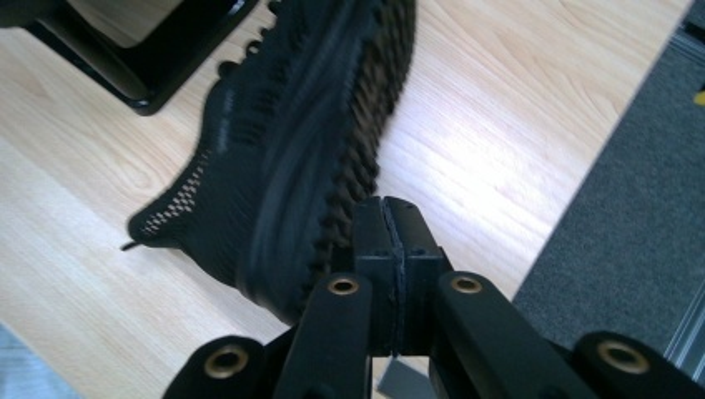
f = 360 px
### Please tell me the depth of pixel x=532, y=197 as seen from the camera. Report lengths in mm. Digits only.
239

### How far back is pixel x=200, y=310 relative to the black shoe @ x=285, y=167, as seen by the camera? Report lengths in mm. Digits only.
64

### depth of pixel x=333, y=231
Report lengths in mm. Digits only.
152

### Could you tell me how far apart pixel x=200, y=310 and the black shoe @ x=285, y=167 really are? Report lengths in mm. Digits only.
122

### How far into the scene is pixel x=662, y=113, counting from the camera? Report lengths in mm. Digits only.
945

